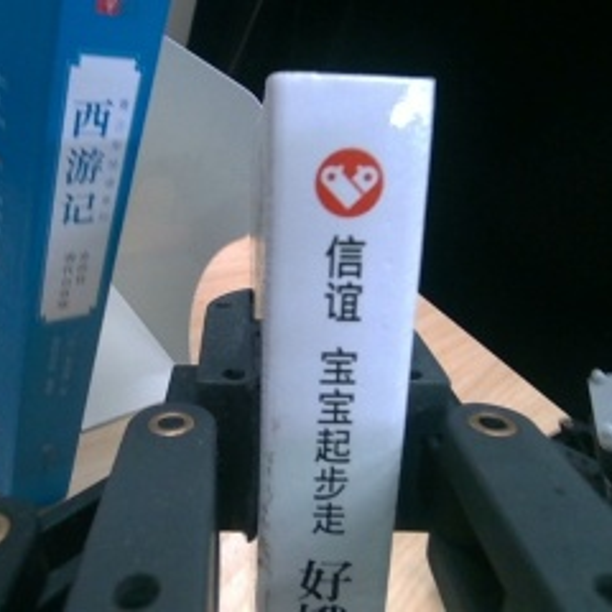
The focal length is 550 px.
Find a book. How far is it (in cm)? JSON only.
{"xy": [345, 154], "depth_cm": 6.3}
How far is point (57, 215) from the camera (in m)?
0.152
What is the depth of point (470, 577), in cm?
6.9
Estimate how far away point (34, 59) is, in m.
0.130
